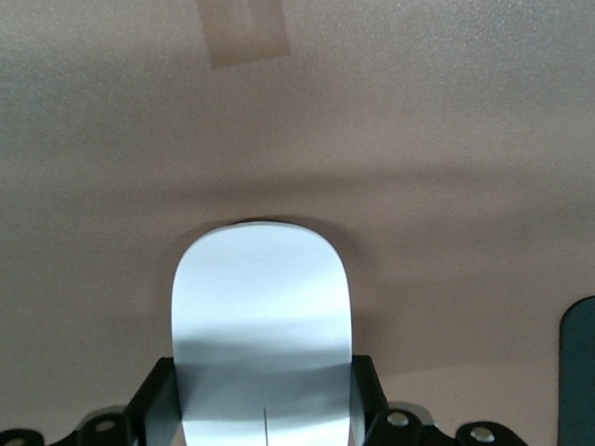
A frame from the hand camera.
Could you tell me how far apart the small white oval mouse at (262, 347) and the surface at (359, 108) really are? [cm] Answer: 8.4
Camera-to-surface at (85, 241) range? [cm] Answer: 15.1
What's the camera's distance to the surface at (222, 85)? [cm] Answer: 13.5
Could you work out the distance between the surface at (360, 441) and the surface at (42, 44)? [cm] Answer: 14.7
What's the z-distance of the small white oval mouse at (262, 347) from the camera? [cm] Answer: 15.0
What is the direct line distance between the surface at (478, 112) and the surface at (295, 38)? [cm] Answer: 6.2
